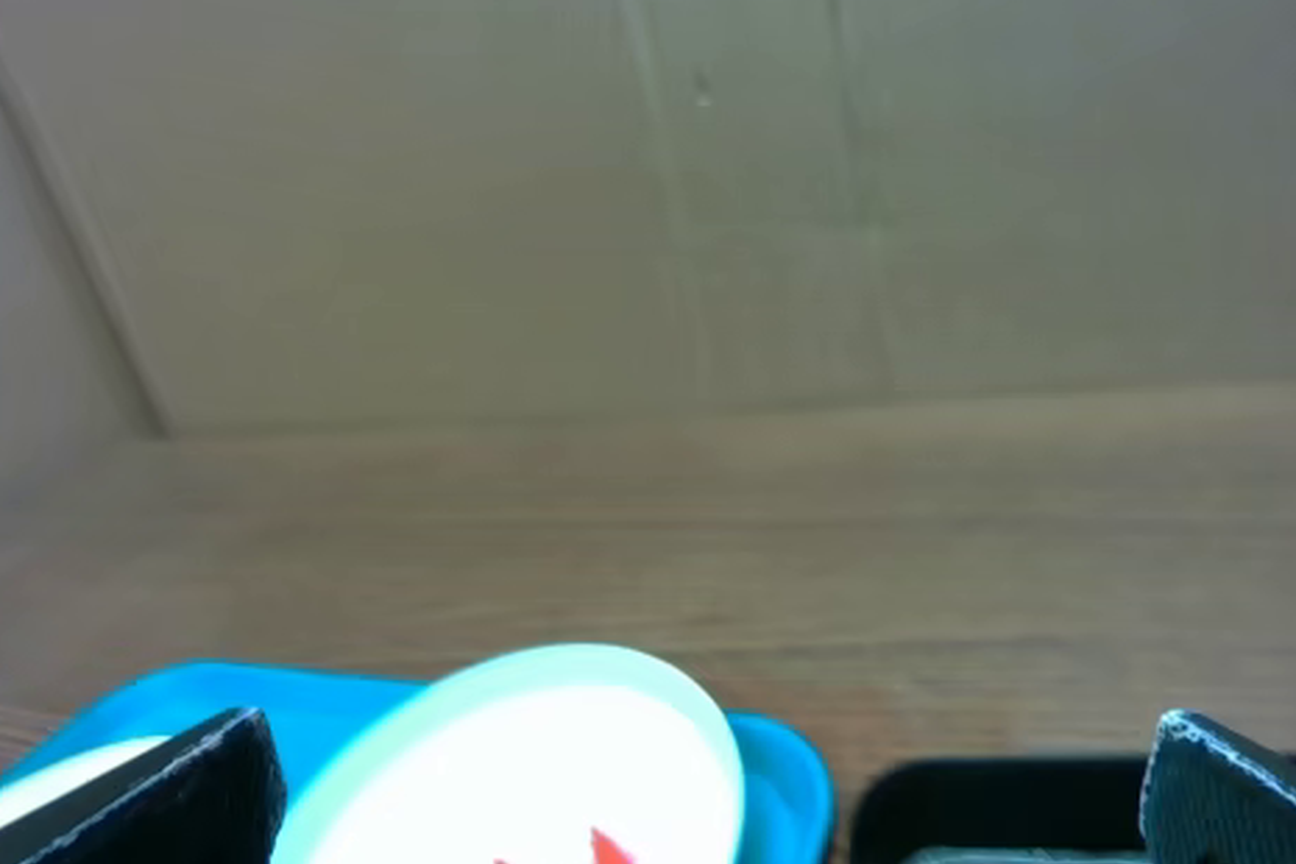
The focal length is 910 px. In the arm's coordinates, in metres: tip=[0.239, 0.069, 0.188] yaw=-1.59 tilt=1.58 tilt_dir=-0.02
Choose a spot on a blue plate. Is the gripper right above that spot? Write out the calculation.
Blue plate: at (781, 831)
Going straight down, the gripper lands: below the picture
Error right in the picture ≈ -0.018 m
Error up in the picture ≈ 0.163 m
Picture right, in the arm's axes = (cos(yaw), sin(yaw)) = (cos(-1.59), sin(-1.59)) = (-0.019, -1.000)
Picture up, in the arm's axes = (-sin(yaw), cos(yaw)) = (1.000, -0.019)
Move = error right · picture right + error up · picture up = -0.018 · (-0.019, -1.000) + 0.163 · (1.000, -0.019) = (0.163, 0.015) m
Target = tip + move = (0.239, 0.069) + (0.163, 0.015) = (0.402, 0.084) m
Distance to move = √(0.163² + 0.015²) = 0.164 m
Lined up (within 0.02 m)? 0.164 ≥ 0.02, so no
